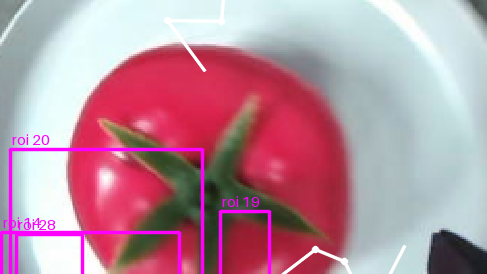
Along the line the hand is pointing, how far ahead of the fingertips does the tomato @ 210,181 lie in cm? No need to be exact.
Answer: 4 cm
